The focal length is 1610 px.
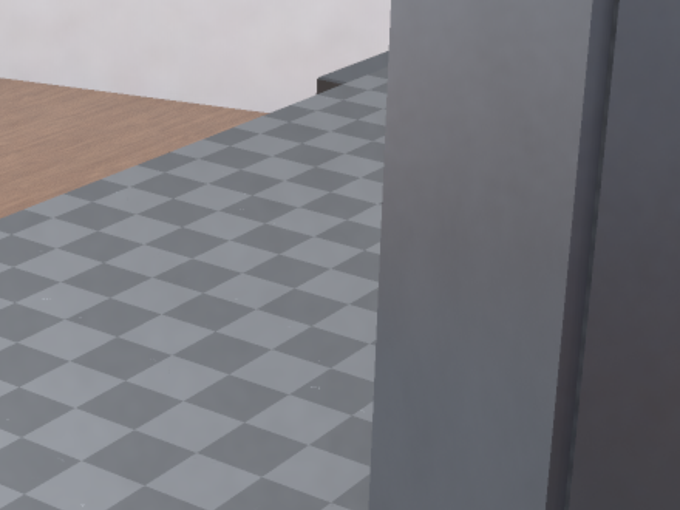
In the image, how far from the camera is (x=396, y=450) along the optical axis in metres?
0.715

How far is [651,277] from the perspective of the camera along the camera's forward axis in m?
0.530

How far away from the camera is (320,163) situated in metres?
1.534

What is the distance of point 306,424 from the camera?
104.4 cm

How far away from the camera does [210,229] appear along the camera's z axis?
1363 mm
